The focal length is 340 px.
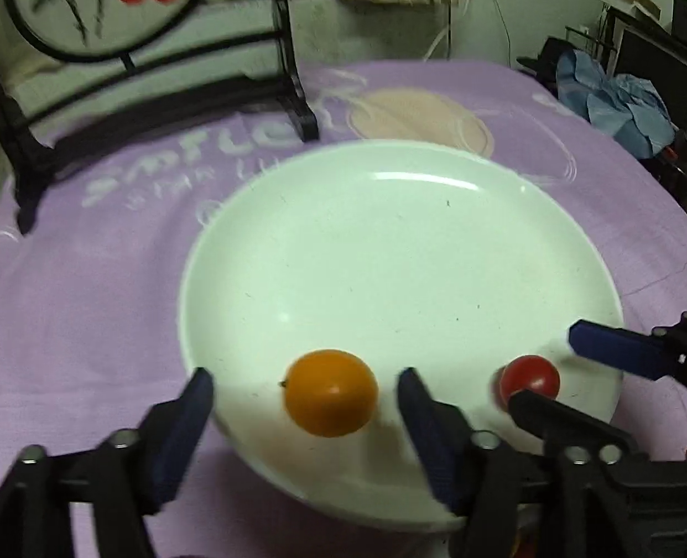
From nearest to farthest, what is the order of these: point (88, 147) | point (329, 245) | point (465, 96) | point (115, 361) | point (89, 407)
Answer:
point (89, 407)
point (115, 361)
point (329, 245)
point (88, 147)
point (465, 96)

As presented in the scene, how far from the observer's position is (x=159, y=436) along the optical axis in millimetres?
70

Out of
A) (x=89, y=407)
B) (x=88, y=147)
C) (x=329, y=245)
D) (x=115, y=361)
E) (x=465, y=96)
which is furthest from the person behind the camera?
(x=465, y=96)

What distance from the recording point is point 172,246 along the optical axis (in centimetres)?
22.0

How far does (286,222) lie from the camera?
0.223m

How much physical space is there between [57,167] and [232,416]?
0.384m

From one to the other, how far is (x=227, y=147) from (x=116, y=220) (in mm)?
129

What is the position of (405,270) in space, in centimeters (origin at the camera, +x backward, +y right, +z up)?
(-20.8, 3.9, 0.5)

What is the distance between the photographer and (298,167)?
0.767 ft

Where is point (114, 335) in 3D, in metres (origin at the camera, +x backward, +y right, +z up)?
(-0.176, -0.142, -0.036)

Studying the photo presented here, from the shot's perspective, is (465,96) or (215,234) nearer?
(215,234)

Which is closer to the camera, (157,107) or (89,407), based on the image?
(89,407)

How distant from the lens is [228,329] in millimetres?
169

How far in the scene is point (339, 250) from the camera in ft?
0.713

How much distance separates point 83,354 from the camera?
0.542 ft

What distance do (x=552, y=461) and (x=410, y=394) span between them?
0.052m

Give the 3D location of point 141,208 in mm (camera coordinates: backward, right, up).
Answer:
(-247, -170, 61)

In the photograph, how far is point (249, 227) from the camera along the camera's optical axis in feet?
0.683

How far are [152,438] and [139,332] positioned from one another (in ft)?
0.441

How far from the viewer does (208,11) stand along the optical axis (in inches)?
25.35

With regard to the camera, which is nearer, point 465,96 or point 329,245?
point 329,245

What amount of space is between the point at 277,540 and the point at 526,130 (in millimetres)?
437

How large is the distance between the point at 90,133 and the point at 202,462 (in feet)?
1.204
